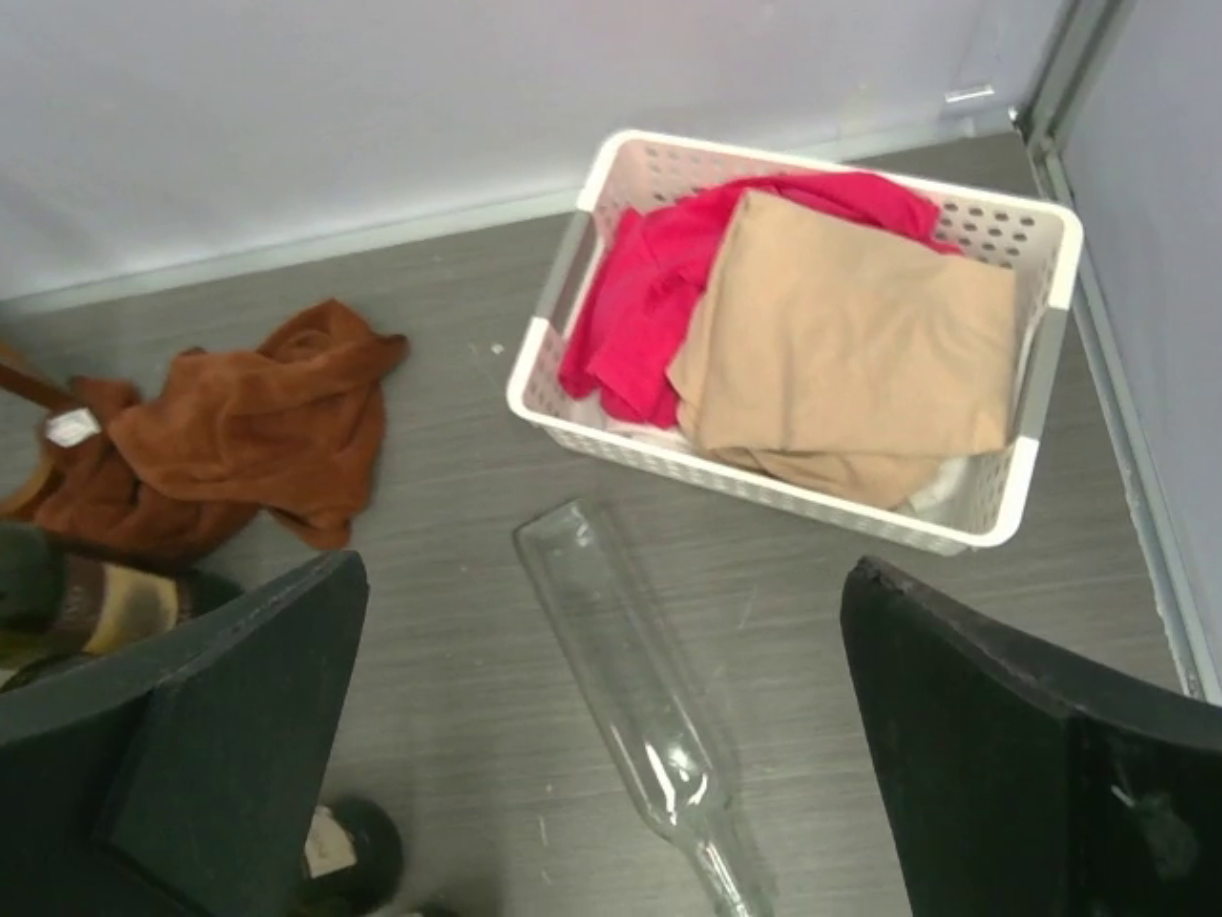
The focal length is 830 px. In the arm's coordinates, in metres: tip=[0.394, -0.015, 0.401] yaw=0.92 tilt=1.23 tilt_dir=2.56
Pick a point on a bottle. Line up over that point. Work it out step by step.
Bottle: at (12, 597)
Where the gripper would land: (714, 709)
Offset right in the picture ≈ -0.328 m
Offset up in the picture ≈ 0.043 m
Picture right, in the arm's axes = (cos(yaw), sin(yaw)) = (cos(0.92), sin(0.92)) = (0.606, 0.796)
Picture up, in the arm's axes = (-sin(yaw), cos(yaw)) = (-0.796, 0.606)
Move = offset right · picture right + offset up · picture up = -0.328 · (0.606, 0.796) + 0.043 · (-0.796, 0.606) = (-0.233, -0.235) m
New position = tip + move = (0.394, -0.015) + (-0.233, -0.235) = (0.161, -0.250) m
Length of the move = √((-0.233)² + (-0.235)²) = 0.331 m
Lined up already (within 0.02 m)? 0.331 ≥ 0.02, so no
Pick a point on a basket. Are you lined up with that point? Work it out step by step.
Basket: at (1018, 234)
Where the gripper would land: (714, 709)
Offset right in the picture ≈ 0.196 m
Offset up in the picture ≈ 0.265 m
Picture right, in the arm's axes = (cos(yaw), sin(yaw)) = (cos(0.92), sin(0.92)) = (0.606, 0.796)
Picture up, in the arm's axes = (-sin(yaw), cos(yaw)) = (-0.796, 0.606)
Move = offset right · picture right + offset up · picture up = 0.196 · (0.606, 0.796) + 0.265 · (-0.796, 0.606) = (-0.092, 0.317) m
New position = tip + move = (0.394, -0.015) + (-0.092, 0.317) = (0.302, 0.302) m
Length of the move = √((-0.092)² + 0.317²) = 0.330 m
Lined up (within 0.02 m)? 0.330 ≥ 0.02, so no
